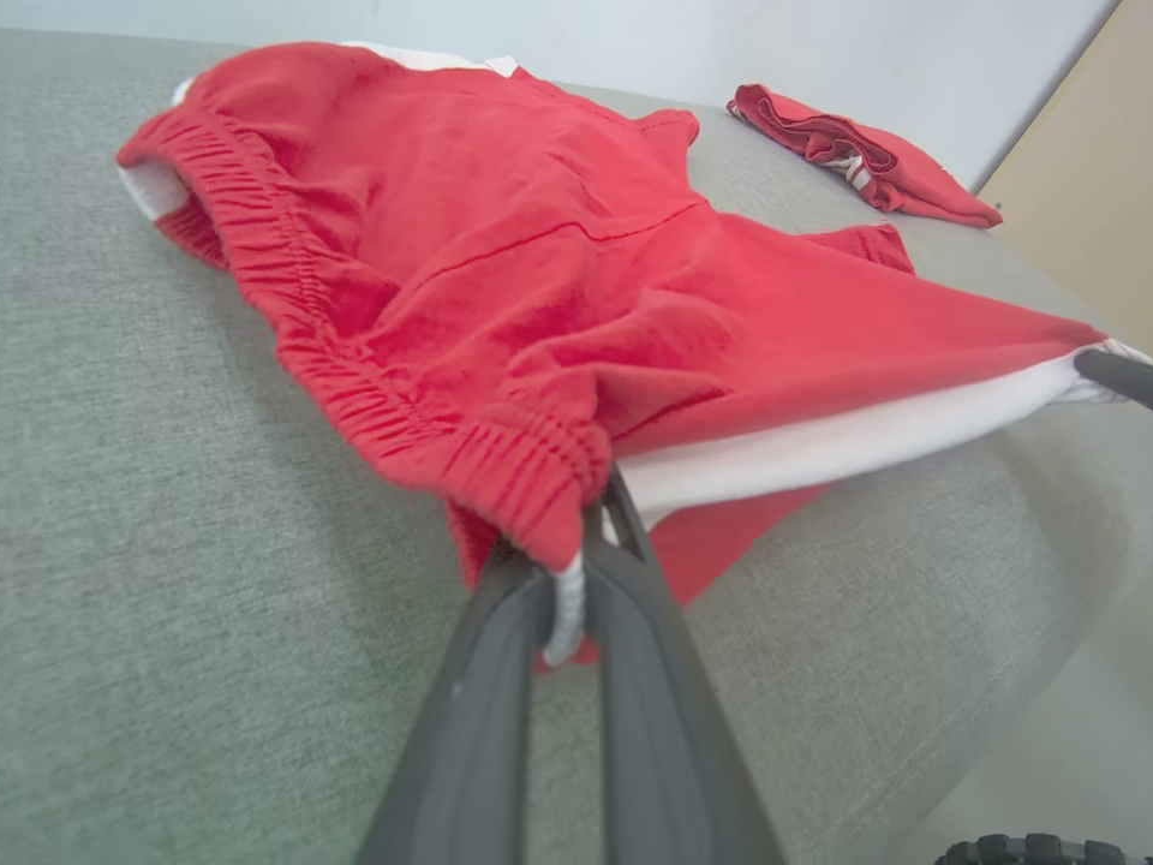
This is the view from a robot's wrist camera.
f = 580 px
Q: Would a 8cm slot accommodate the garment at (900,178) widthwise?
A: yes
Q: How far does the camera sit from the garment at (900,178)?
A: 407mm
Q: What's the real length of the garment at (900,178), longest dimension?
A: 214mm
